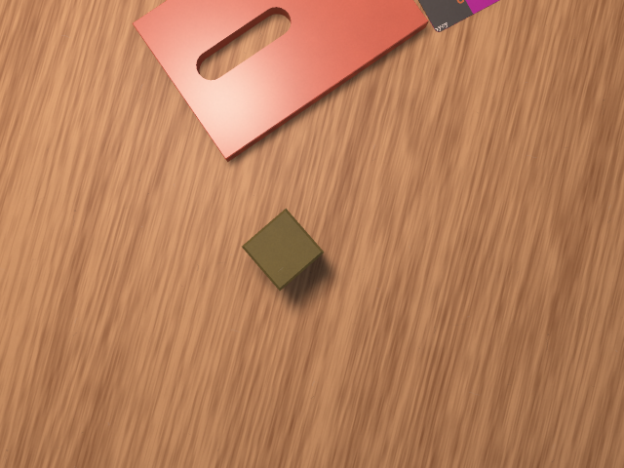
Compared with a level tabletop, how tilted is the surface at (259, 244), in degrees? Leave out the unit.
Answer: 0
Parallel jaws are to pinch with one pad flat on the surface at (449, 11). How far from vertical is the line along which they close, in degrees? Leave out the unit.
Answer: 0
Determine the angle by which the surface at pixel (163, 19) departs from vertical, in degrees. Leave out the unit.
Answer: 90
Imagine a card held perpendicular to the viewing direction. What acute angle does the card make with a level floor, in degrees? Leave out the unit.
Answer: 3
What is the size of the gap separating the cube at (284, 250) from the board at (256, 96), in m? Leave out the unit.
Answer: 0.049
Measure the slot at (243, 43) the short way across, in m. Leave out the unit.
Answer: 0.019
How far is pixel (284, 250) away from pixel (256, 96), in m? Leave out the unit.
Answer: 0.102
